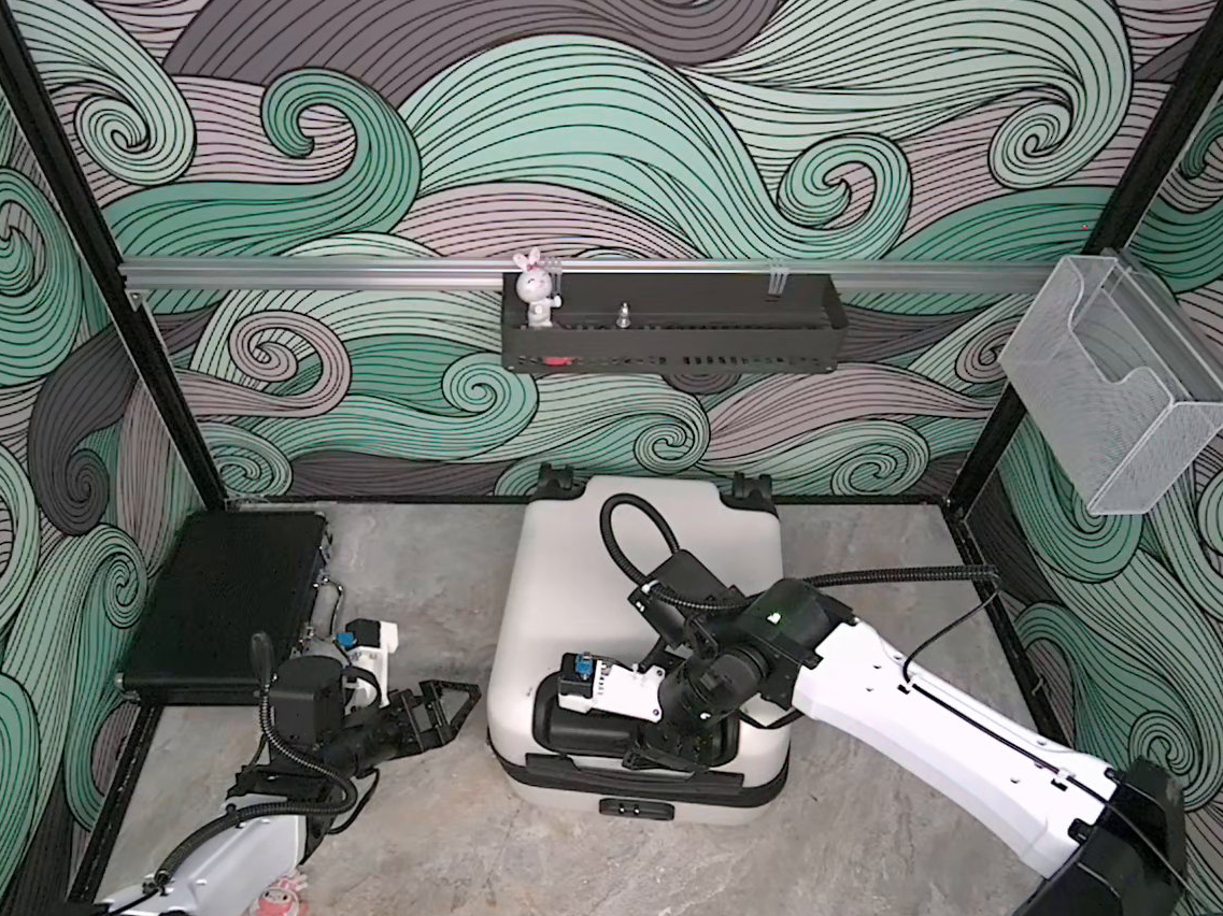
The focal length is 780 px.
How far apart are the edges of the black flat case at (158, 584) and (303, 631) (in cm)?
22.7
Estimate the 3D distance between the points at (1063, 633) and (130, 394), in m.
1.283
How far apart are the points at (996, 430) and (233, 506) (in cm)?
116.7
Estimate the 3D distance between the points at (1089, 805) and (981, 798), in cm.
5.4
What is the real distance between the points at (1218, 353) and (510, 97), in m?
0.777
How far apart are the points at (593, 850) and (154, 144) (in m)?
0.932
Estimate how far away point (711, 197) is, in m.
0.919
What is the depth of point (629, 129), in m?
0.859
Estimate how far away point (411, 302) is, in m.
1.029
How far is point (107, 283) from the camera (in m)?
0.963
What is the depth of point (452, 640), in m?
1.073
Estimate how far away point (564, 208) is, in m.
0.910
